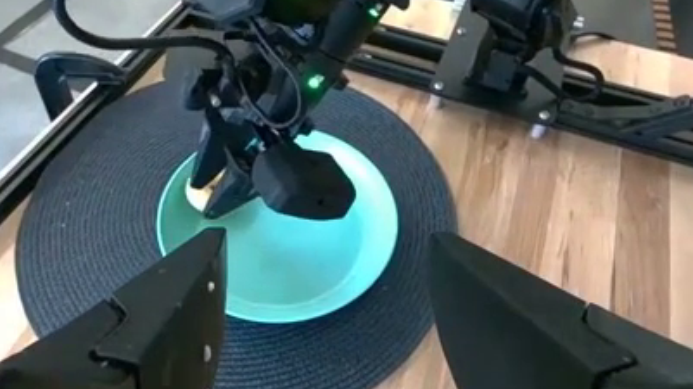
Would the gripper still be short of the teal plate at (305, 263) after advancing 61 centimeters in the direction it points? nope
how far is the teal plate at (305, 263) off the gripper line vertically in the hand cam down: 18.5 centimeters
